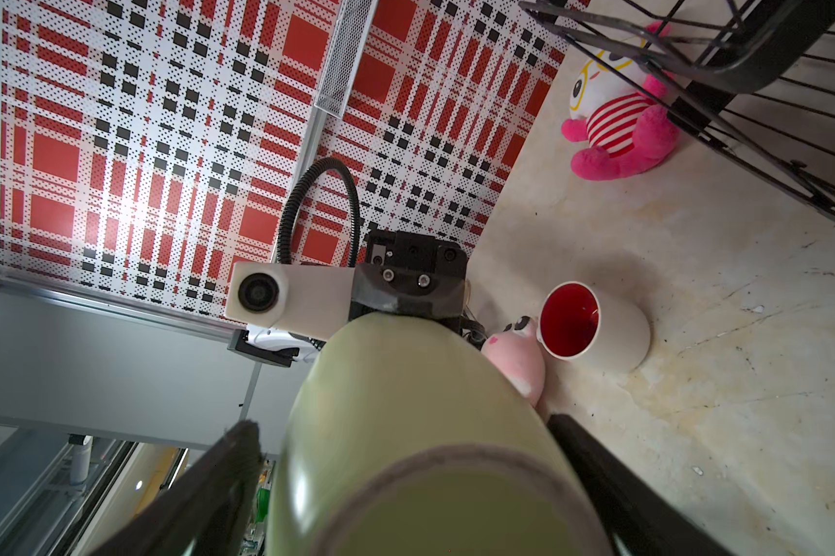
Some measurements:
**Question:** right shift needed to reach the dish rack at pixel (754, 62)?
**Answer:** yes

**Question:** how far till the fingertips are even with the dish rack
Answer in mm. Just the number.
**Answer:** 73

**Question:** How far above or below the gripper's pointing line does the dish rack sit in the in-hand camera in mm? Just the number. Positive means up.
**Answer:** 95

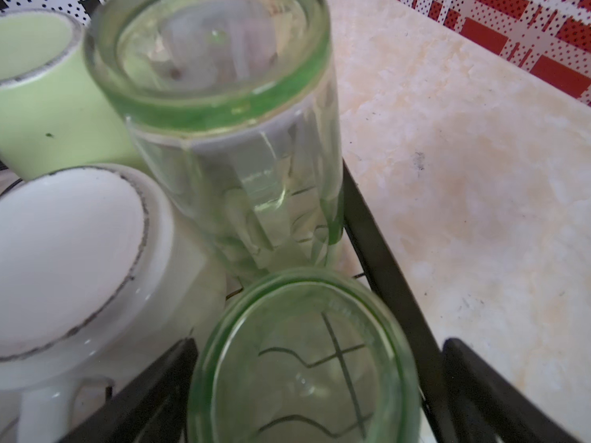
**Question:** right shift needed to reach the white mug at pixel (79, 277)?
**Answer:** no

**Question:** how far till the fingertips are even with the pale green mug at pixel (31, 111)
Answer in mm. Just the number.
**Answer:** 58

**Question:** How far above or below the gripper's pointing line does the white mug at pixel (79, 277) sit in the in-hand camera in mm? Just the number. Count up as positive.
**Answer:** 22

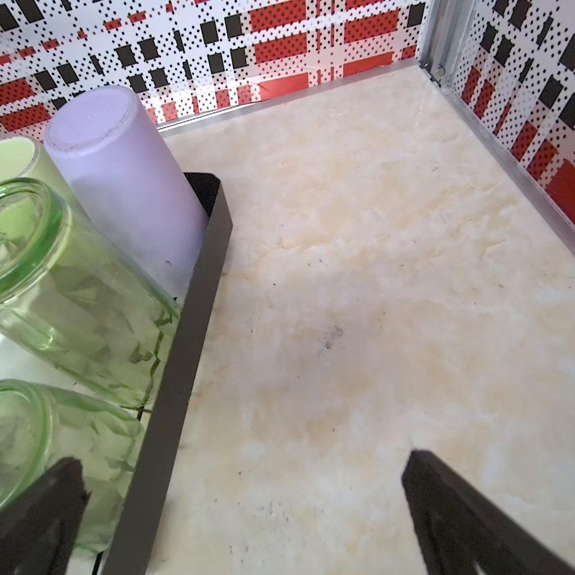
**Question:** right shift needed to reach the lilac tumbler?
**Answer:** no

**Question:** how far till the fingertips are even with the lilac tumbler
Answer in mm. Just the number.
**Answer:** 139

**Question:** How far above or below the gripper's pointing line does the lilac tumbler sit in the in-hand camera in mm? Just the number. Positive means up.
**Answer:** 74

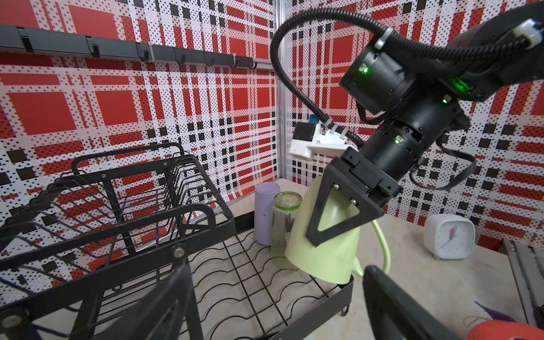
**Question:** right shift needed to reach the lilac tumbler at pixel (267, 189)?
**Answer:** no

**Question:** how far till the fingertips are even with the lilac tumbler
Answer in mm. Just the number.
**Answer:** 325

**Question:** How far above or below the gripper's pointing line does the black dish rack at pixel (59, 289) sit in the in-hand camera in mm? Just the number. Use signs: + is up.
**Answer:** -37

